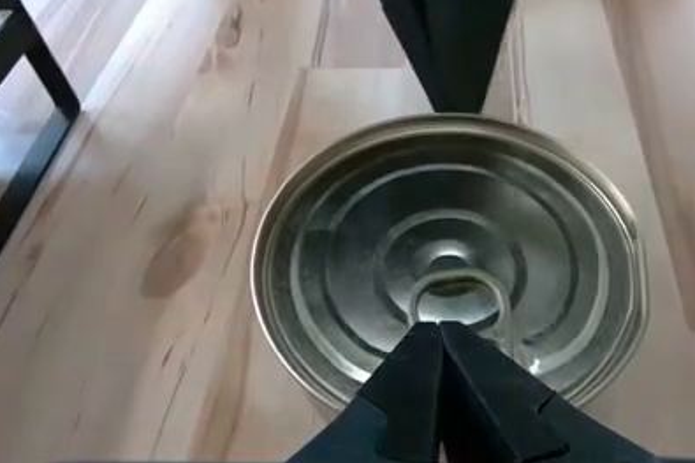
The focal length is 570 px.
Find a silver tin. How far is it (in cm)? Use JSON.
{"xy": [444, 220], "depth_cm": 13.2}
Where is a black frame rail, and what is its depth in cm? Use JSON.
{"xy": [18, 43], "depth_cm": 18.7}
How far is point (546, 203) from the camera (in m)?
0.132
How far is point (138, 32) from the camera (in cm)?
24.0
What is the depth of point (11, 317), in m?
0.161
